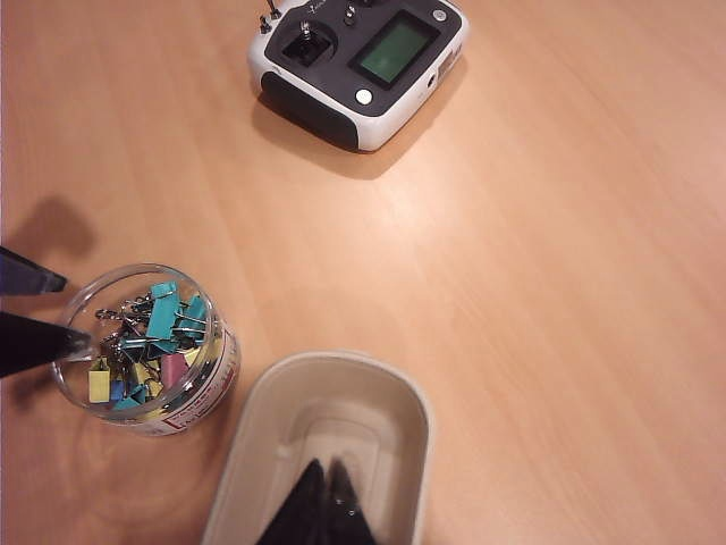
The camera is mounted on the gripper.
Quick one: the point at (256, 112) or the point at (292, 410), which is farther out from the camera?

The point at (256, 112).

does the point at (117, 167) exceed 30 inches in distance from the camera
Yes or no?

No.

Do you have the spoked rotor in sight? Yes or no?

No.

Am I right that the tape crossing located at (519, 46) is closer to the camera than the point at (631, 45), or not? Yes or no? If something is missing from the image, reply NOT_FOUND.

NOT_FOUND

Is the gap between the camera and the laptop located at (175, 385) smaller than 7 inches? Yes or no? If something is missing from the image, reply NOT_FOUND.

NOT_FOUND

